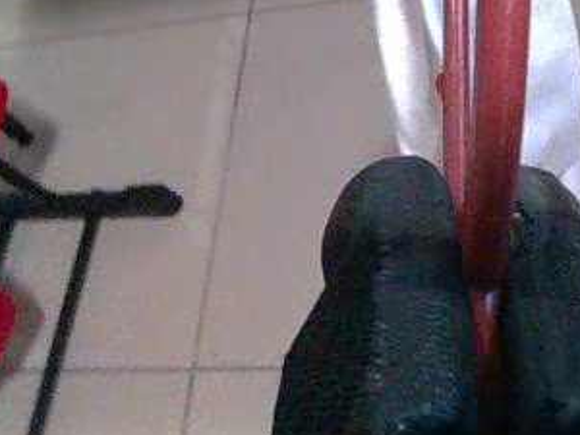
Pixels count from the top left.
<question>Depth of the spot at (171,238) from the viewer? I need it in inches. Digits only.</question>
<answer>41.3</answer>
<question>Do you think the spot at (33,290) or the spot at (507,149) is closer to the camera?</question>
<answer>spot at (507,149)</answer>
<question>Depth to the spot at (78,393), please. I need it in inches. Digits only.</question>
<answer>39.6</answer>
